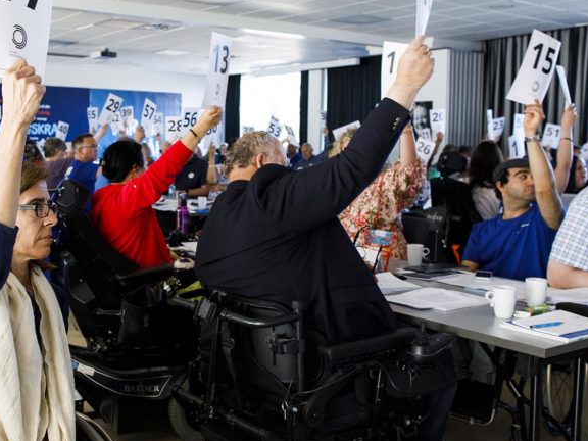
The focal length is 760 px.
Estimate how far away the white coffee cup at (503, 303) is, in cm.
238.5
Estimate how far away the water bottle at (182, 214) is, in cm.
512.9
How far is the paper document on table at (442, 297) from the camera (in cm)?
263.9
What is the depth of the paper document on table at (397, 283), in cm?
293.1
